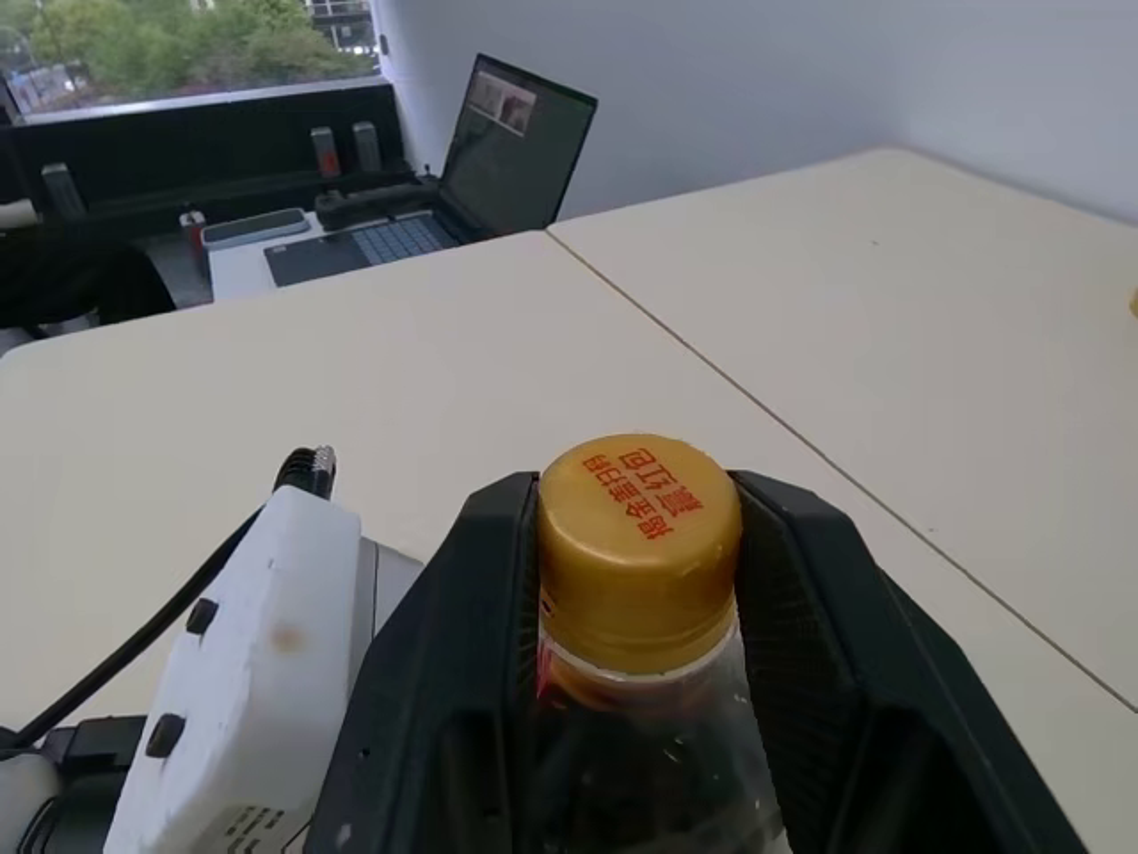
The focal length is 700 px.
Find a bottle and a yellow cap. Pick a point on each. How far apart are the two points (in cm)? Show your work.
Bottle: at (649, 765), depth ≈ 9.5 cm
Yellow cap: at (637, 511), depth ≈ 8.7 cm
Gap in the image plane ≈ 3.6 cm
Depth gap = 9.5 - 8.7 = 0.8 cm
Total distance = sqrt(gap in the image plane^2 + depth gap^2) = sqrt(3.6^2 + 0.8^2) = 3.7 cm
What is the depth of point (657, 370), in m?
0.408
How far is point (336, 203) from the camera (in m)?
0.949
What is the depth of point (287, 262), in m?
0.868
